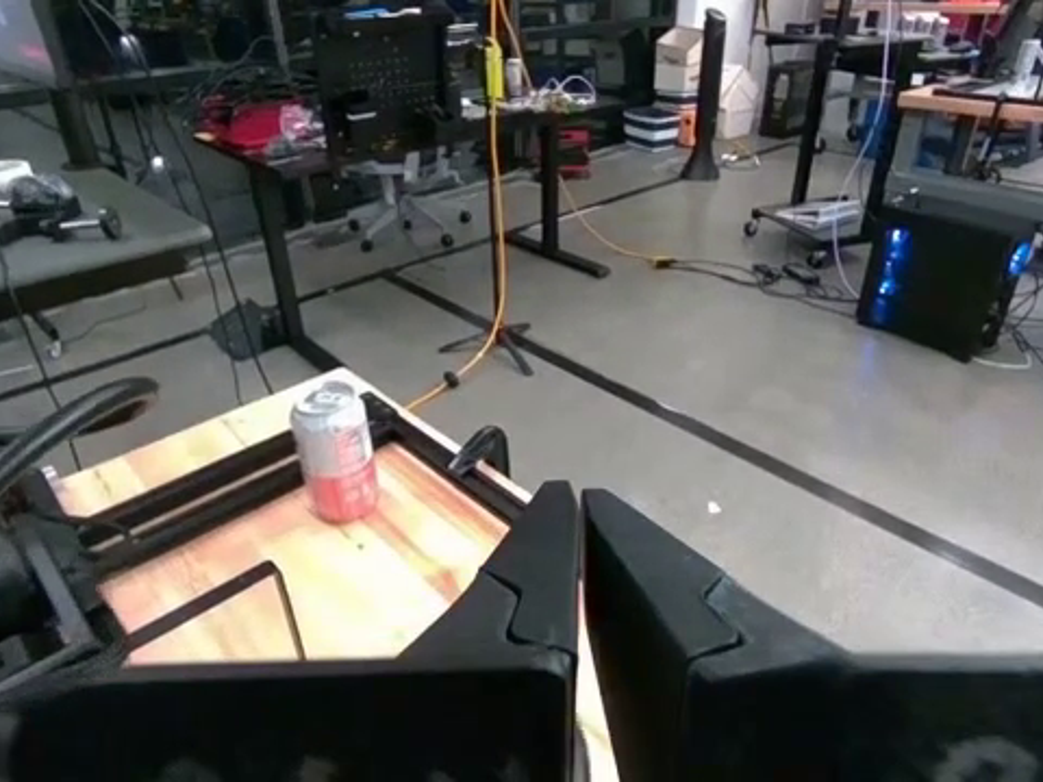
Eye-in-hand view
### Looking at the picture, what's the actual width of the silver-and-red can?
I'd put it at 6.3 centimeters.

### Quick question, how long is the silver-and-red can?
I'd guess 12.7 centimeters.

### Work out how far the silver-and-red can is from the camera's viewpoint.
I'd say 60.1 centimeters.

